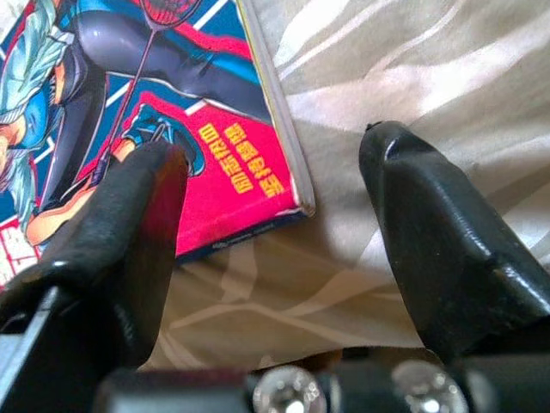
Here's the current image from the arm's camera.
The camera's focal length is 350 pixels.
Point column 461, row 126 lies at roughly 90 mm from the camera.
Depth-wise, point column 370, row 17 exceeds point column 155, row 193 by 33 mm.
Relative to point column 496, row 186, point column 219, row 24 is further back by 23 mm.
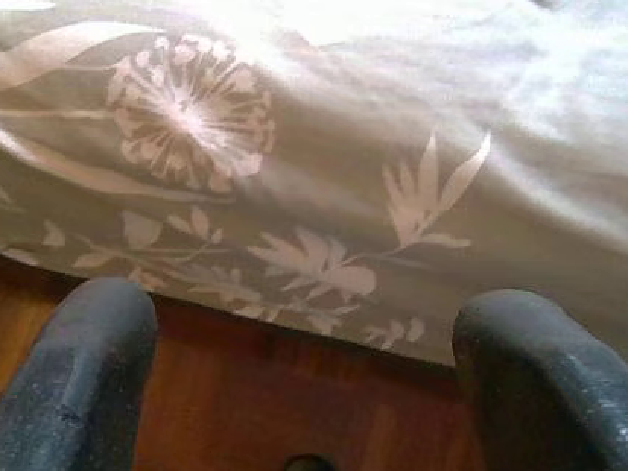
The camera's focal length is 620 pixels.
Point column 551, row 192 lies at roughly 306 mm from the camera.
